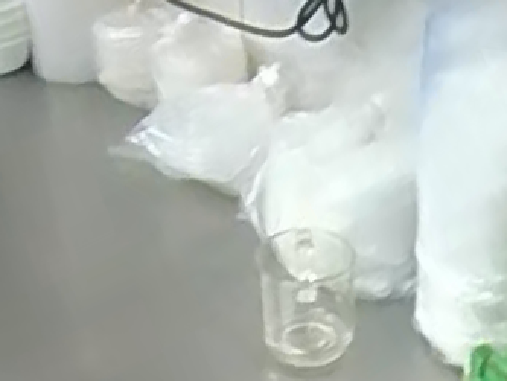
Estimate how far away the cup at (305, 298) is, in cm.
81.3
